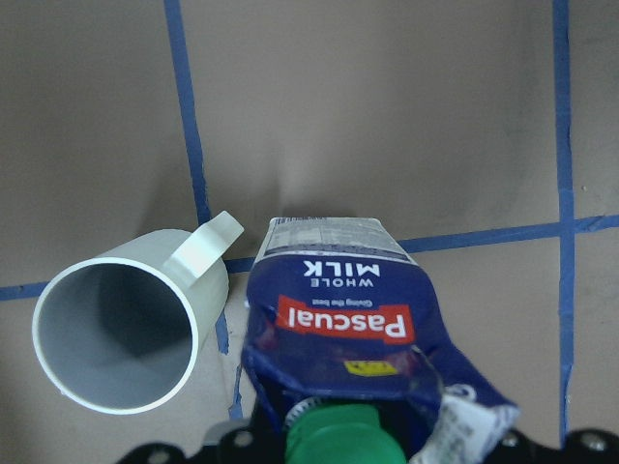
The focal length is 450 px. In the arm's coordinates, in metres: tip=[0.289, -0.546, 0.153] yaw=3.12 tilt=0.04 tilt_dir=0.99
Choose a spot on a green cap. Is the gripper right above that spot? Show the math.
Green cap: pixel (339, 430)
Where the gripper would land: (334, 287)
Error right in the image ≈ -0.003 m
Error up in the image ≈ 0.014 m (measured in the arm's xy plane; from this camera angle, the point appears below the landing spot)
Image right, in the arm's axes = (cos(yaw), sin(yaw)) = (cos(3.12), sin(3.12)) = (-1.000, 0.022)
Image up, in the arm's axes = (-sin(yaw), cos(yaw)) = (-0.022, -1.000)
Move = error right × image right + error up × image up = -0.003 × (-1.000, 0.022) + 0.014 × (-0.022, -1.000) = (0.003, -0.014) m
New position = tip + move = (0.289, -0.546) + (0.003, -0.014) = (0.292, -0.560) m
Length of the move = √(0.003² + (-0.014)²) = 0.014 m
Lined up (within 0.02 m)? 0.014 < 0.02, so yes
